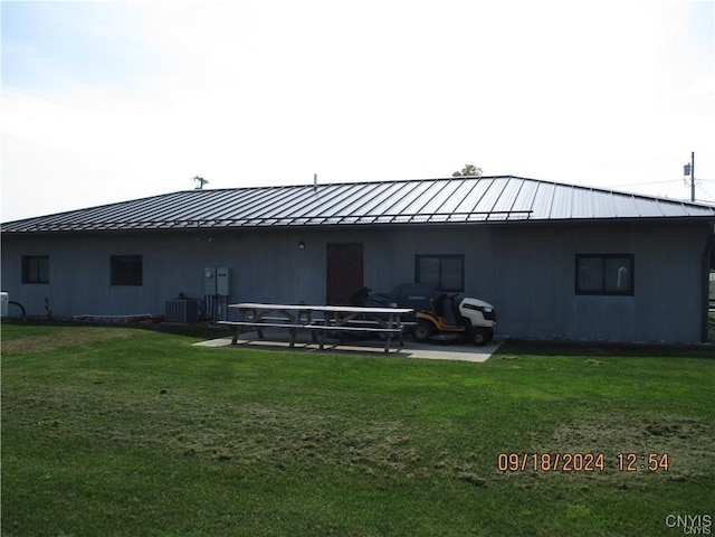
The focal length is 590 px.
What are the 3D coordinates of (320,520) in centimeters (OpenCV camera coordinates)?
(-23, 157, 365)

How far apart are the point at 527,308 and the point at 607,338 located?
5.66 ft

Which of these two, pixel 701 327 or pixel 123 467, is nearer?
pixel 123 467

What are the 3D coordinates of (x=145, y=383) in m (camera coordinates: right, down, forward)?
(-2.69, 1.46, 7.47)

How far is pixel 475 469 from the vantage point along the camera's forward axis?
174 inches

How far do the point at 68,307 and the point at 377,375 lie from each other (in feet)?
43.2

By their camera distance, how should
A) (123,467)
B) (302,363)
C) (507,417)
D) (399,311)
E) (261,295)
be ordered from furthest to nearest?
(261,295)
(399,311)
(302,363)
(507,417)
(123,467)

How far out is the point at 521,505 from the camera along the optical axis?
12.6 feet

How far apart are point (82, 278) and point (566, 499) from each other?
16773 millimetres

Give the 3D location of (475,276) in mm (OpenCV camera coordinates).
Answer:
(2679, 190, 13344)

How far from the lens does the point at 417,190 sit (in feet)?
55.6

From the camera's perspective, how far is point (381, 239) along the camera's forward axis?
1415cm

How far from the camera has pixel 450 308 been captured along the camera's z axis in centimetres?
1221

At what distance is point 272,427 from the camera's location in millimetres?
5477

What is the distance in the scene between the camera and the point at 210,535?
3465 mm

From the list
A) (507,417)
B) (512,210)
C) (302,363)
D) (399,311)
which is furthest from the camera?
(512,210)

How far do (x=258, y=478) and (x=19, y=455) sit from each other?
2.04 meters

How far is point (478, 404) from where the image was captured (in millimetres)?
6277

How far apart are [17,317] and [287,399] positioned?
15.0 metres

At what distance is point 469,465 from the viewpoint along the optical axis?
448 centimetres

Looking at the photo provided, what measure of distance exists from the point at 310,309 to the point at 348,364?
2.40 metres

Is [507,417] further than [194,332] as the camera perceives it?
No

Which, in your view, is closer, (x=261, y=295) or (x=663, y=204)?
(x=663, y=204)
